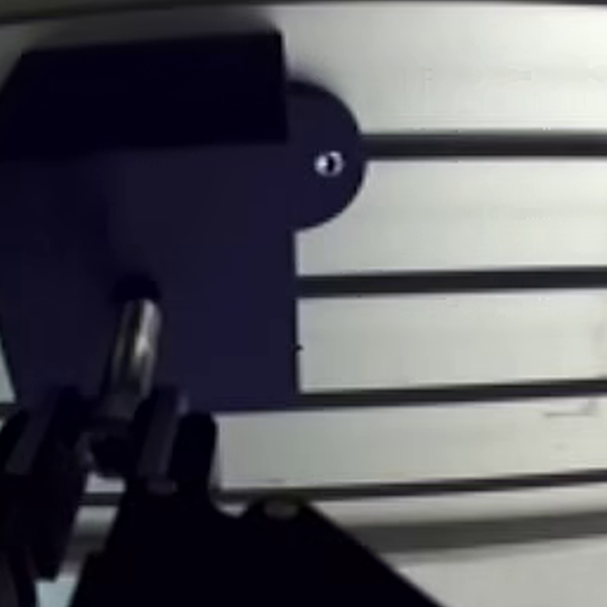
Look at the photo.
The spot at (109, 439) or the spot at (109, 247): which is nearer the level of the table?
It's the spot at (109, 247).
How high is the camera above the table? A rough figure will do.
The camera is at 0.24 meters.
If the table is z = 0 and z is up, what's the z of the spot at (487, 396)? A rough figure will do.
It's 0.00 meters up.
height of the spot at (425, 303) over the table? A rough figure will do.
It's 0.00 meters up.
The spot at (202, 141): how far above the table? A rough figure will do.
Its height is 0.07 meters.
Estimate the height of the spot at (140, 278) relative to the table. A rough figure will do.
Its height is 0.07 meters.
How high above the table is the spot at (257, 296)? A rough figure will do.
It's 0.07 meters up.
